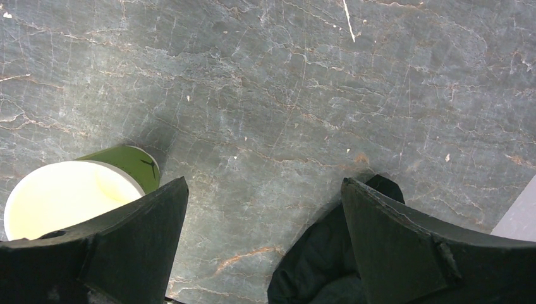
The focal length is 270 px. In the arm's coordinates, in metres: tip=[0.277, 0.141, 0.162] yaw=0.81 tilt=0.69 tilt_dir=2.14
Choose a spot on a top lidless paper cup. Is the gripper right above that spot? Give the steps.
Top lidless paper cup: at (75, 189)
Spot straight below the gripper: (237, 137)
Error right in the picture: about -0.127 m
Error up in the picture: about -0.020 m
Picture right, in the arm's axes = (cos(yaw), sin(yaw)) = (cos(0.81), sin(0.81)) = (0.689, 0.724)
Picture up, in the arm's axes = (-sin(yaw), cos(yaw)) = (-0.724, 0.689)
Move = error right * picture right + error up * picture up = -0.127 * (0.689, 0.724) + (-0.020) * (-0.724, 0.689) = (-0.073, -0.106) m
Goal = tip + move = (0.277, 0.141) + (-0.073, -0.106) = (0.204, 0.035) m
Length of the move = sqrt((-0.073)^2 + (-0.106)^2) = 0.129 m
Lined up (within 0.02 m)? 0.129 >= 0.02, so no
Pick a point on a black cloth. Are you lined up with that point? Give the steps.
Black cloth: at (315, 278)
Spot straight below the gripper: (237, 137)
Error right in the picture: about 0.082 m
Error up in the picture: about -0.160 m
Picture right, in the arm's axes = (cos(yaw), sin(yaw)) = (cos(0.81), sin(0.81)) = (0.689, 0.724)
Picture up, in the arm's axes = (-sin(yaw), cos(yaw)) = (-0.724, 0.689)
Move = error right * picture right + error up * picture up = 0.082 * (0.689, 0.724) + (-0.160) * (-0.724, 0.689) = (0.172, -0.051) m
Goal = tip + move = (0.277, 0.141) + (0.172, -0.051) = (0.449, 0.090) m
Length of the move = sqrt(0.172^2 + (-0.051)^2) = 0.179 m
Lined up (within 0.02 m)? 0.179 >= 0.02, so no
